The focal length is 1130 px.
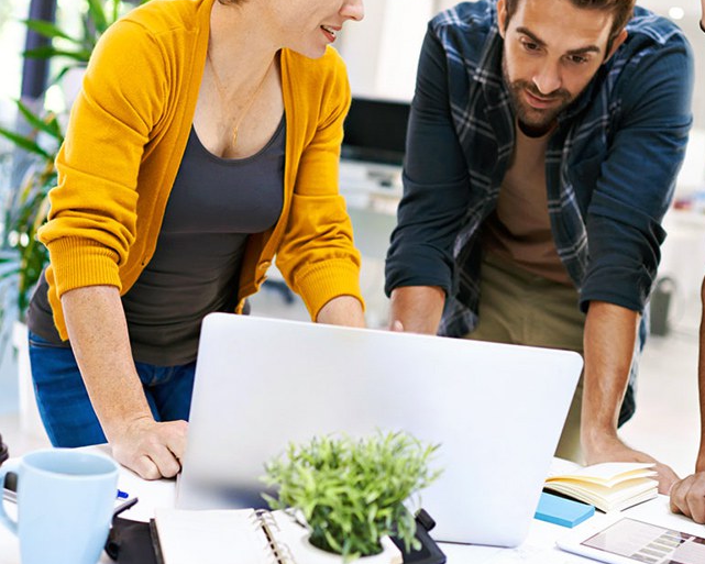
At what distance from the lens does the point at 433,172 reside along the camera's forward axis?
213 centimetres

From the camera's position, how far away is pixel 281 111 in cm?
170

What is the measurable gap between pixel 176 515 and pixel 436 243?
108cm

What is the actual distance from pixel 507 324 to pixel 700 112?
8.50 metres

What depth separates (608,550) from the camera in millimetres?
1291

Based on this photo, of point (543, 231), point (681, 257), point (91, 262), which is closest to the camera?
point (91, 262)

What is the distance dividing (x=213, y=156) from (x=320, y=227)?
226 mm

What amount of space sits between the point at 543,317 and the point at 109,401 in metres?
1.14

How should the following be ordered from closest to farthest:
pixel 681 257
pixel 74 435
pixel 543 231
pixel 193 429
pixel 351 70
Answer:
pixel 193 429 < pixel 74 435 < pixel 543 231 < pixel 681 257 < pixel 351 70

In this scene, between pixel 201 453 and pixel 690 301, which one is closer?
pixel 201 453

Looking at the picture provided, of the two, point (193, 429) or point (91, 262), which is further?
point (91, 262)

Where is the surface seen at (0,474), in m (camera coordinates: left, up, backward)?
(0.32, -0.18, -1.04)

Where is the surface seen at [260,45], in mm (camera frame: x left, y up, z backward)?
(133, 341, -1615)

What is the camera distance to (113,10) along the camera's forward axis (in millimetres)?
3848

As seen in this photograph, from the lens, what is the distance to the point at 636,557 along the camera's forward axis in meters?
1.28

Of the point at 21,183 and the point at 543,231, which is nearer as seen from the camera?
the point at 543,231

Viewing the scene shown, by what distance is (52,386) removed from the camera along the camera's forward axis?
1.76 metres

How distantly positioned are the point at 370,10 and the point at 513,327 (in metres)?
7.99

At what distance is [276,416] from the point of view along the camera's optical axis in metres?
1.14

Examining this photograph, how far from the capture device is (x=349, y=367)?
3.70 feet

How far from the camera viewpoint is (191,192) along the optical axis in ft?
5.28

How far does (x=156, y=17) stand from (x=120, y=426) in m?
0.56

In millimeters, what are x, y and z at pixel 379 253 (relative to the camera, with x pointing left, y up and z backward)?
(-135, 140, -5509)
